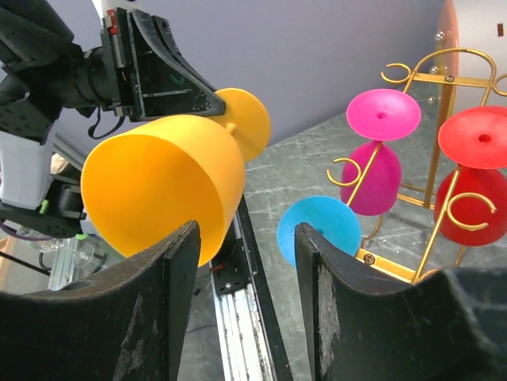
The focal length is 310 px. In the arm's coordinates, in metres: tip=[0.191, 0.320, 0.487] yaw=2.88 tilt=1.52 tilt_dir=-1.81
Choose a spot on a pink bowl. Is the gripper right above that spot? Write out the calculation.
Pink bowl: at (381, 114)
Spot straight below the gripper: (360, 360)
Offset right in the picture ≈ 0.092 m
Offset up in the picture ≈ 0.189 m
Picture right, in the arm's axes = (cos(yaw), sin(yaw)) = (cos(2.88), sin(2.88)) = (-0.966, 0.259)
Picture up, in the arm's axes = (-sin(yaw), cos(yaw)) = (-0.259, -0.966)
Move = offset right · picture right + offset up · picture up = 0.092 · (-0.966, 0.259) + 0.189 · (-0.259, -0.966) = (-0.138, -0.159) m
Target = tip + move = (0.191, 0.320) + (-0.138, -0.159) = (0.053, 0.161) m
Distance to move = √((-0.138)² + (-0.159)²) = 0.211 m
Lined up (within 0.02 m)? 0.211 ≥ 0.02, so no
